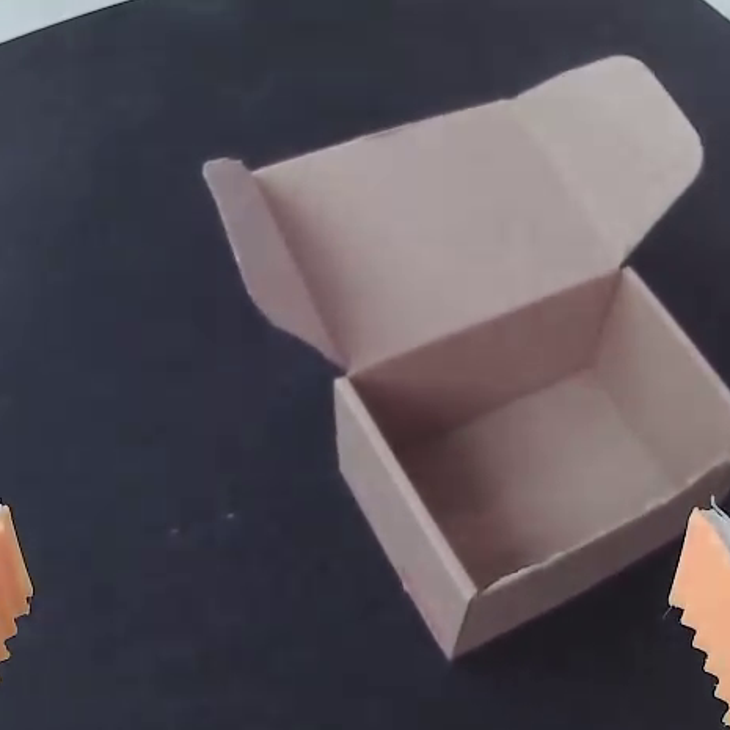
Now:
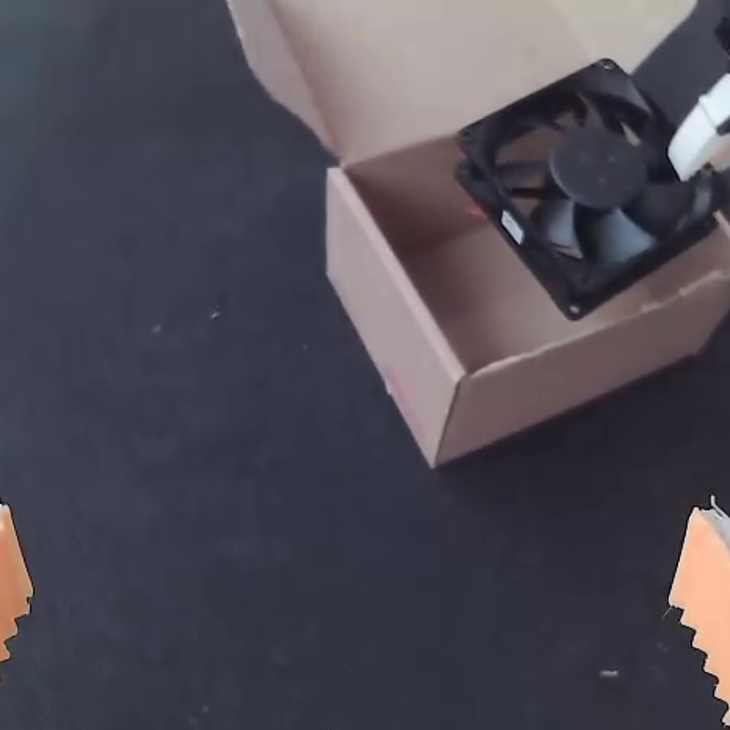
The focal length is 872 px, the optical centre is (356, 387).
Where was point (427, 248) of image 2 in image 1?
[438, 438]
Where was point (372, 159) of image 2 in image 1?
[379, 364]
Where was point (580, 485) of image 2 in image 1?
[593, 667]
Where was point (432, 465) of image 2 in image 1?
[449, 657]
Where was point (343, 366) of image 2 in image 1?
[359, 566]
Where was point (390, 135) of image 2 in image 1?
[394, 341]
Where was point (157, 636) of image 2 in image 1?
out of view
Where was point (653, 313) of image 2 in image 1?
[662, 505]
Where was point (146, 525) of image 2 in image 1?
[176, 725]
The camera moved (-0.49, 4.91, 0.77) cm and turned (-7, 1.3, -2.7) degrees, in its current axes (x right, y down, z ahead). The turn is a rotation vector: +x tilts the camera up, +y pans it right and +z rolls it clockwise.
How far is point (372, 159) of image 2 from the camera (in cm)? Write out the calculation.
Same point in image 1: (379, 364)
Lens distortion: too large to triangulate
Depth ≈ 40.1 cm
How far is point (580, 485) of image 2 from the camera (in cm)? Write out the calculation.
Same point in image 1: (593, 667)
Lens distortion: too large to triangulate
Depth ≈ 42.2 cm
